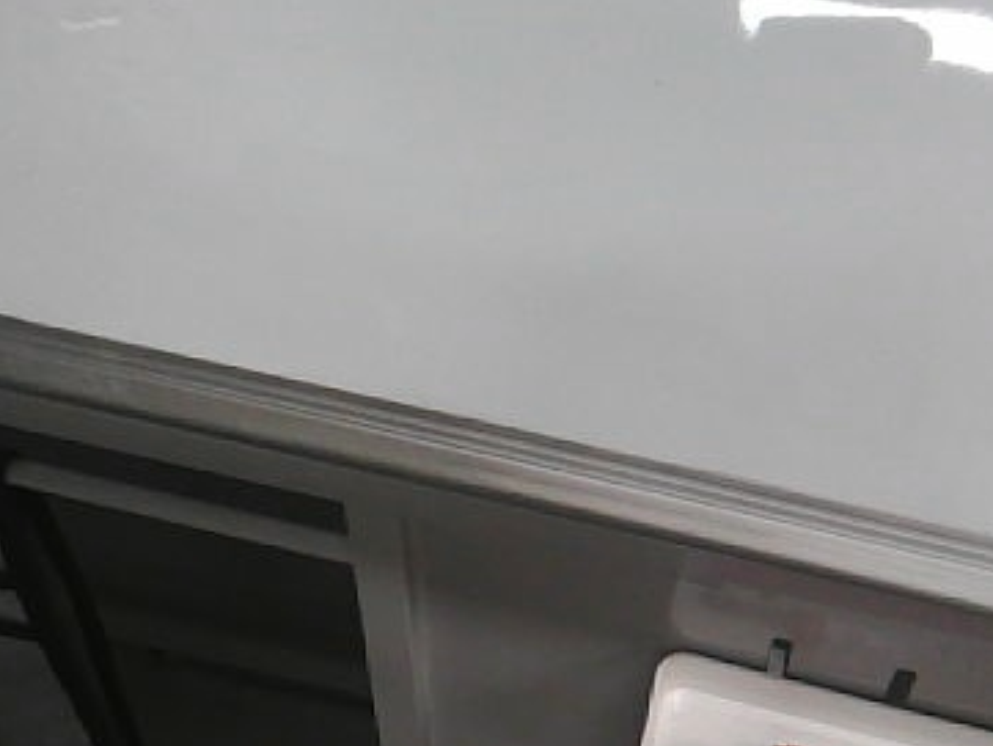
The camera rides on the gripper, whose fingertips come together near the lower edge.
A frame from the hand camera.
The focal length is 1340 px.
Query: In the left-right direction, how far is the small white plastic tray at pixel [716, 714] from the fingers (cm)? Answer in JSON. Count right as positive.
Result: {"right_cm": 7.2}
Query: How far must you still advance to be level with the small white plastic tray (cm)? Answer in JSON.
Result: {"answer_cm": 28.4}
